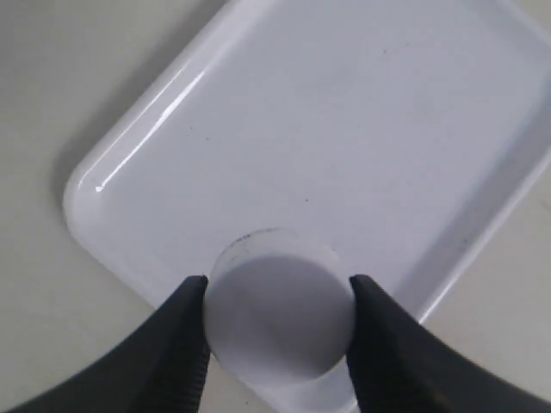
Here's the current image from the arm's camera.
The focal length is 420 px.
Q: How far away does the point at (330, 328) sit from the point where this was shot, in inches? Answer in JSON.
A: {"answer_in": 4}
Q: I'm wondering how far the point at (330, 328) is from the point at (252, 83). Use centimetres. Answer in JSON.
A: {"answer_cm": 17}
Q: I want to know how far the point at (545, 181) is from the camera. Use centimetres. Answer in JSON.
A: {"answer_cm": 25}
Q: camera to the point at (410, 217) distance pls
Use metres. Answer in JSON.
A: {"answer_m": 0.24}
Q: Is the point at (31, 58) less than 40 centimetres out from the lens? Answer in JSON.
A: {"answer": true}
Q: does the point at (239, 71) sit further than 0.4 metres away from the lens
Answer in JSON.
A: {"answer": false}
